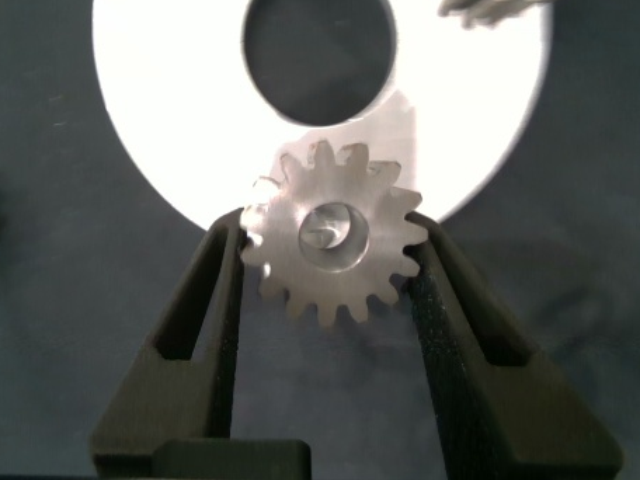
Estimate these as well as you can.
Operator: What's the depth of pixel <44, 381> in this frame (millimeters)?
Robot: 165 mm or so.
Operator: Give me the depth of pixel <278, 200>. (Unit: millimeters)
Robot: It's about 99 mm away.
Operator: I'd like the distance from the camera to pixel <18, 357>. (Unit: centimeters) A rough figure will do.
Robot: It's roughly 16 cm from the lens.
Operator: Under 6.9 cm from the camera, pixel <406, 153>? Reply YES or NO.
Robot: NO
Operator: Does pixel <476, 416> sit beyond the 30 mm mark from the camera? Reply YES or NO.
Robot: YES
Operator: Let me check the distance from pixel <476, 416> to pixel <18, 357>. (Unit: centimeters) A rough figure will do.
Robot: Around 17 cm, point to point.
